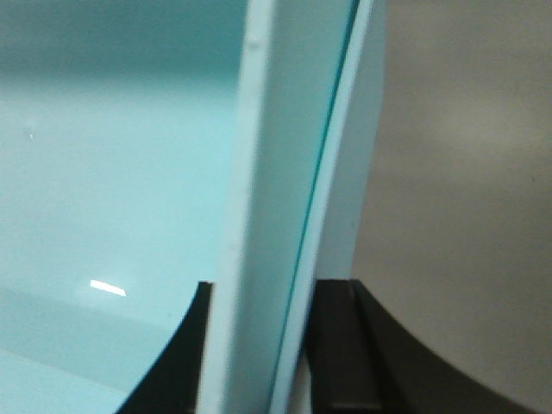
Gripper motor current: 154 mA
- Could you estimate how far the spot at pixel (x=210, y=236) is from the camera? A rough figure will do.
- It's 8 inches away.
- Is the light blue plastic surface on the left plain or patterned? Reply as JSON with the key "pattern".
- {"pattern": "plain"}
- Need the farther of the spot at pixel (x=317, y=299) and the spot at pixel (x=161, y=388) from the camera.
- The spot at pixel (x=317, y=299) is the farther one.
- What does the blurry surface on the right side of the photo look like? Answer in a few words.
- A plain, greyish-brown surface
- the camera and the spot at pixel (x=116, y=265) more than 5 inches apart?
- Yep.
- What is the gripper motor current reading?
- The gripper motor current reads 154 mA.
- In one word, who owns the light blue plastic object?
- Unknown
